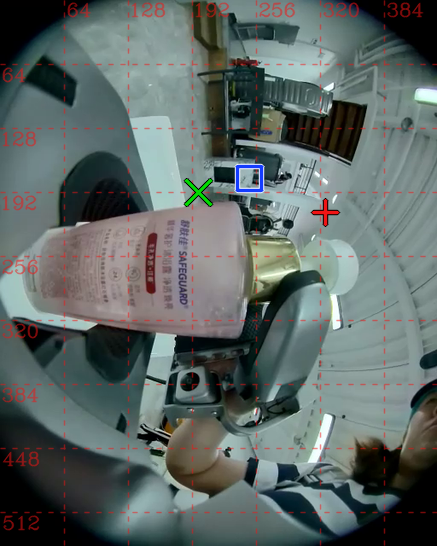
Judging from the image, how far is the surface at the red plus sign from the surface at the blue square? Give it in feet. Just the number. 5.8
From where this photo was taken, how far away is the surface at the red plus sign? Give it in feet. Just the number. 6.8
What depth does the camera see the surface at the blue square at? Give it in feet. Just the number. 5.8
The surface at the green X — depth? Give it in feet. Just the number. 6.2
